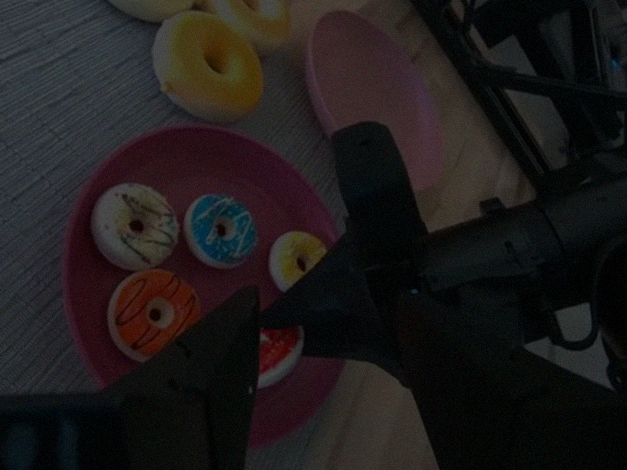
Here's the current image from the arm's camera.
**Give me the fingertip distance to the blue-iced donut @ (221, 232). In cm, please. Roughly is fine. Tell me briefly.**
Around 19 cm to the blue-iced donut @ (221, 232).

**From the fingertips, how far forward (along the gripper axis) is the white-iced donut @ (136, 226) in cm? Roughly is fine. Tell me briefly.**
Still 14 cm.

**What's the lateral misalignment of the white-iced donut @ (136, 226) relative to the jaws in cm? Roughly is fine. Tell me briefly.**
From here, 10 cm left.

